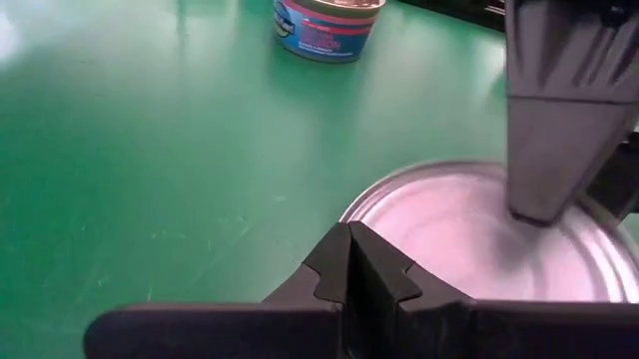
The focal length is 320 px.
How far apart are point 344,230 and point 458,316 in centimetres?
5.9

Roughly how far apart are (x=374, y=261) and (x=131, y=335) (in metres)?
0.052

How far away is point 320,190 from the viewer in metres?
0.118

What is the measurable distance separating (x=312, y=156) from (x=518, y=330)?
100 millimetres

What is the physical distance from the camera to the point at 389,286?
2.50 inches

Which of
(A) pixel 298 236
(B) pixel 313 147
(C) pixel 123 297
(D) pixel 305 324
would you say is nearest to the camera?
(D) pixel 305 324

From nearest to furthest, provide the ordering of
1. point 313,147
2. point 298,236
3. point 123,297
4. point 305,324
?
1. point 305,324
2. point 123,297
3. point 298,236
4. point 313,147

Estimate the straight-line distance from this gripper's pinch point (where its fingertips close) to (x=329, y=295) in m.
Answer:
0.051

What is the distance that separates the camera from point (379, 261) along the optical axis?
74mm

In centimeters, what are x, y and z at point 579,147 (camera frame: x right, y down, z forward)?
(8.2, -1.1, 10.1)

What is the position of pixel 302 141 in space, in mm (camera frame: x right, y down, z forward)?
(-8, -17, 132)

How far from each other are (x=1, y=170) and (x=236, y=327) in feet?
0.370

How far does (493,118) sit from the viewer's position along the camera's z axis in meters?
0.172

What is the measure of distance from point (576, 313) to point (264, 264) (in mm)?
72

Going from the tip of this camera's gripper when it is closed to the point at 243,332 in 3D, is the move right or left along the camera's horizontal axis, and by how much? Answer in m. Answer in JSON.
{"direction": "left", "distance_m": 0.019}

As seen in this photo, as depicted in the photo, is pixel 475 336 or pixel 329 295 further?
pixel 329 295

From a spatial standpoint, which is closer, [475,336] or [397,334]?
[475,336]

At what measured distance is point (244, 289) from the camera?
8.6 cm

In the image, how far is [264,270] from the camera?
89mm

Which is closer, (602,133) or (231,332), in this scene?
(231,332)

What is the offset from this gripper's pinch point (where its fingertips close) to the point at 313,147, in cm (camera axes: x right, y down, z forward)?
(-1.4, -3.3, 2.2)

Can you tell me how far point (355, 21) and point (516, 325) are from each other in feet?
0.611

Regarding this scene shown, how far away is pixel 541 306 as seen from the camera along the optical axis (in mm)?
36

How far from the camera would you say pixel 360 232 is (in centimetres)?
9.3

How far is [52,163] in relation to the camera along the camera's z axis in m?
0.104

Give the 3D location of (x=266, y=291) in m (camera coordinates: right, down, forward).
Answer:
(-0.015, 0.029, 0.087)

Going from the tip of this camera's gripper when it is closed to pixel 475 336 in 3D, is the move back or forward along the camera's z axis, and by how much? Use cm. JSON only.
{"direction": "back", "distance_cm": 7.4}
